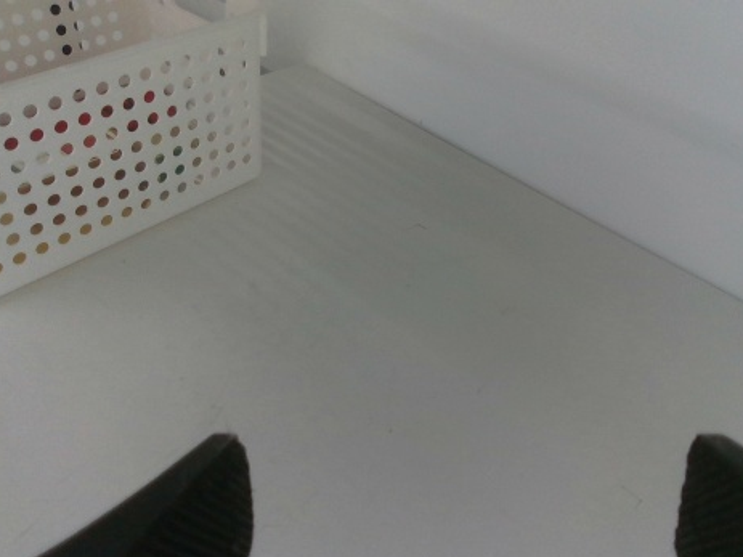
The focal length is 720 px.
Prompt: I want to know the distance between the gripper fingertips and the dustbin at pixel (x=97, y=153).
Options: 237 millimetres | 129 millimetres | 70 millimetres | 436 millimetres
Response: 436 millimetres

